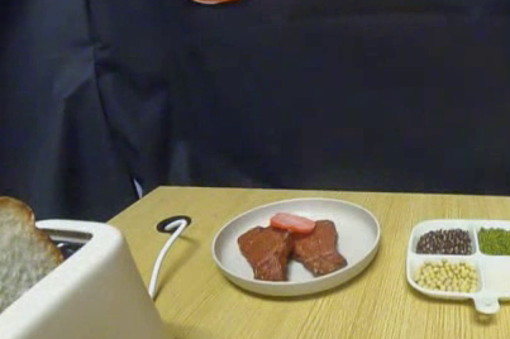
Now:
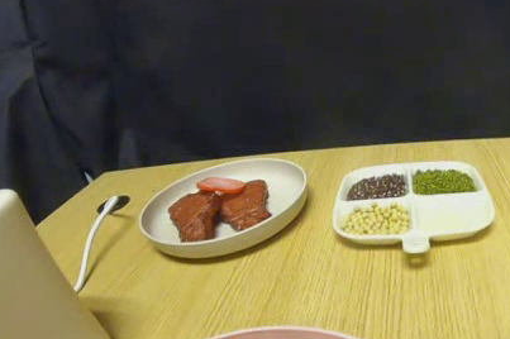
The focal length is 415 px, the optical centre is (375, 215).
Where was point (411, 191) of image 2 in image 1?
[478, 250]
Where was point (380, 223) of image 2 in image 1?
[451, 279]
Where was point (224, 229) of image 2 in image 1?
[297, 268]
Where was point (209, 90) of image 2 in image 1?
[275, 117]
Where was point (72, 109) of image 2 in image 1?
[129, 116]
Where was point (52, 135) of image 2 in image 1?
[106, 141]
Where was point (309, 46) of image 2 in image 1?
[381, 87]
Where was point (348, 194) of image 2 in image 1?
[418, 246]
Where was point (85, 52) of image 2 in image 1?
[148, 62]
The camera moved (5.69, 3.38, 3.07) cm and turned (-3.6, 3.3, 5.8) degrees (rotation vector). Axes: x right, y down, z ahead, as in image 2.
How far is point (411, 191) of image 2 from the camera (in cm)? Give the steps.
In image 1: (478, 250)
Lens distortion: too large to triangulate
Depth by eye ≈ 47.1 cm
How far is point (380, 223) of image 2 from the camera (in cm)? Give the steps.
In image 1: (451, 279)
Lens distortion: too large to triangulate
Depth by eye ≈ 41.5 cm
